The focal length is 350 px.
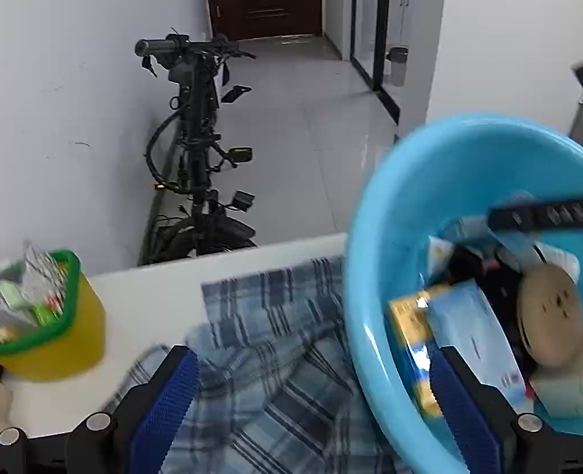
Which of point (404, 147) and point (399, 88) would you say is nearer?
point (404, 147)

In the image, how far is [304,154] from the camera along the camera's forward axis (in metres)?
1.815

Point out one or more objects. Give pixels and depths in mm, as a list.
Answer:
- black bike (200,144): 891 mm
- beige box (577,378): 181 mm
- light blue basin (371,270): 185 mm
- plaid cloth (257,327): 324 mm

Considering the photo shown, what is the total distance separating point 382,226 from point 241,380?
17.8 cm

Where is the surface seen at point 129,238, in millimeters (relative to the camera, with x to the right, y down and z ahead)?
(-623, 0, 1248)

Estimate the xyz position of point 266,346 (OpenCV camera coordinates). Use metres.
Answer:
(-0.023, 0.098, 0.305)

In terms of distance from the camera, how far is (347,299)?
0.179m

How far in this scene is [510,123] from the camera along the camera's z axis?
242 mm

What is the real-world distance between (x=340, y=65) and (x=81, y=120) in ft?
7.987

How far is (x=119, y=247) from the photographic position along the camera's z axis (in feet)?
3.779

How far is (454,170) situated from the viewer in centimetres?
25.5

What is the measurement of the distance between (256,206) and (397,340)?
136.4 cm

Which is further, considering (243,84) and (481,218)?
(243,84)

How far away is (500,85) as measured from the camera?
128.4 cm

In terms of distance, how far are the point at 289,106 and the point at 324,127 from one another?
38.1cm

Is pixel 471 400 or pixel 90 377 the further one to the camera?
pixel 90 377

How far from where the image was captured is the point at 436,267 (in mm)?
282

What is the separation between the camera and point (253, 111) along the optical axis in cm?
222.1
